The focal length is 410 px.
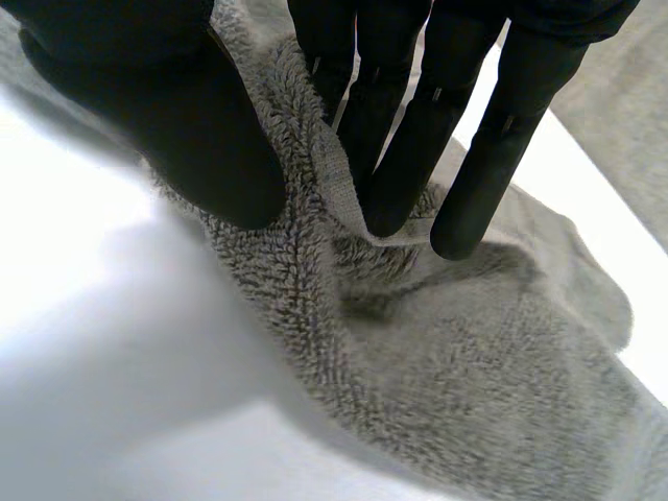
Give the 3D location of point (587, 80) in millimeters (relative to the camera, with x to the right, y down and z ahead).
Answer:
(361, -234, 573)

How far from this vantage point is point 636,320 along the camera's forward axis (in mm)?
336

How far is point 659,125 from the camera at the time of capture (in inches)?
20.47

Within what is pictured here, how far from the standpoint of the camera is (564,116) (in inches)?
23.63

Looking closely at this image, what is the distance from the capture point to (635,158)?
0.542 m

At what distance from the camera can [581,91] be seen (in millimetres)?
580

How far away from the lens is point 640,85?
53.0cm

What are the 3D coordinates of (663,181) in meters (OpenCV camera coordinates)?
(0.428, -0.085, 0.523)

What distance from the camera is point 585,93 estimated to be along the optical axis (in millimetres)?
577

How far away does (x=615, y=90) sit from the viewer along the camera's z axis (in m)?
0.550

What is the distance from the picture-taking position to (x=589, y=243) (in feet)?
1.220

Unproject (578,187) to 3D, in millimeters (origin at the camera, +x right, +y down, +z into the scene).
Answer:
(278, -67, 456)
